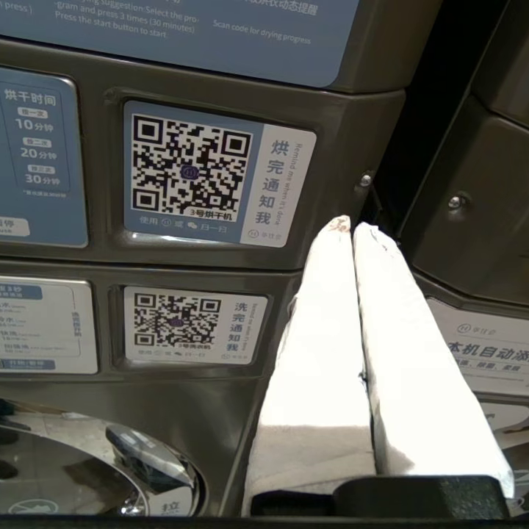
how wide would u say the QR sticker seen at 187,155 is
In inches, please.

2.4 inches

